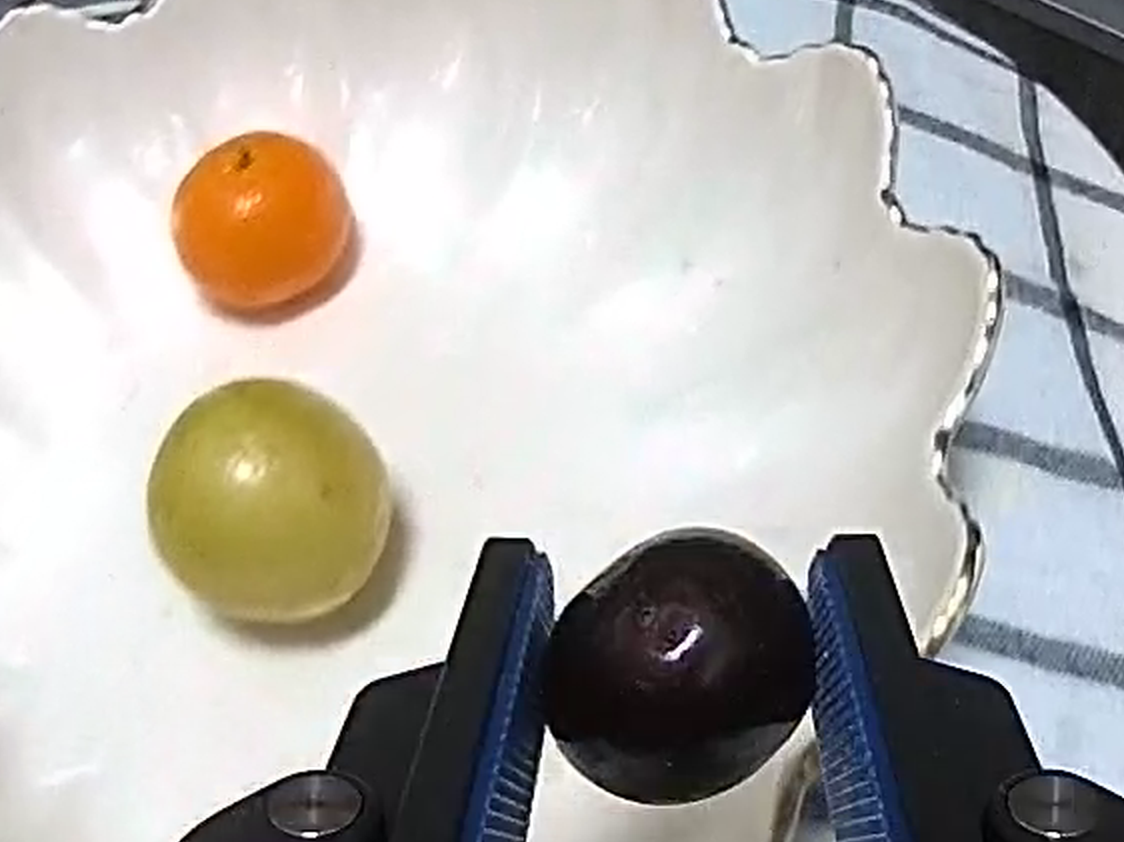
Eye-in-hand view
**Question:** If you set aside whichever of the dark plum near x=687, y=655 and the green fruit near x=265, y=483 is farther from the camera, is the dark plum near x=687, y=655 what remains?
[A] no [B] yes
**Answer:** [B] yes

**Question:** In a largest-first ranking, would it be wrong to place the green fruit near x=265, y=483 behind the dark plum near x=687, y=655?
[A] no [B] yes
**Answer:** [B] yes

**Question:** If this photo were flipped top-to-bottom, on which side would the green fruit near x=265, y=483 appear, right or left?
[A] right [B] left
**Answer:** [B] left

**Question:** If I want to set a napkin beside the dark plum near x=687, y=655 on the side facing the green fruit near x=265, y=483, which side of the dark plum near x=687, y=655 is that in the image, right or left?
[A] right [B] left
**Answer:** [B] left

**Question:** If the camera faces along -z, as in OpenGL, which would have the smaller z coordinate, the dark plum near x=687, y=655 or the green fruit near x=265, y=483?
[A] the dark plum [B] the green fruit
**Answer:** [B] the green fruit

**Question:** Which would need a smaller patch of clear table to be put down, the green fruit near x=265, y=483 or the dark plum near x=687, y=655?
[A] the dark plum [B] the green fruit
**Answer:** [A] the dark plum

